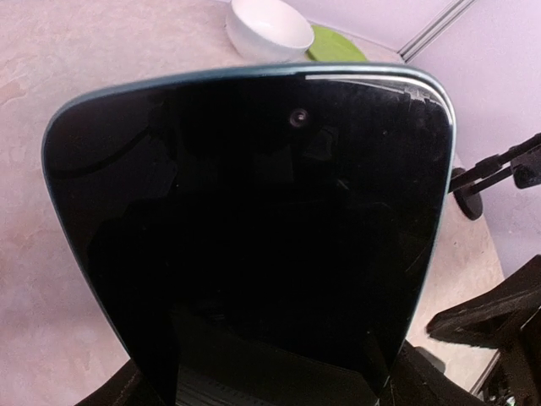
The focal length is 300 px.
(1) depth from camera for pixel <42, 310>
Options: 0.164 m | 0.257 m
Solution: 0.164 m
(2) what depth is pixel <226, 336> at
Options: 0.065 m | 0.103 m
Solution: 0.065 m
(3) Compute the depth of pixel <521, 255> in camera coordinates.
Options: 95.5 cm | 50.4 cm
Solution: 50.4 cm
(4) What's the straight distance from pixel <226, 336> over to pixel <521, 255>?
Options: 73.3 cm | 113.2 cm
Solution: 73.3 cm
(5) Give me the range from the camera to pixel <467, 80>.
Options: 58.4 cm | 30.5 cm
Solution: 58.4 cm
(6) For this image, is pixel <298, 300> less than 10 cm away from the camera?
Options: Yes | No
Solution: Yes
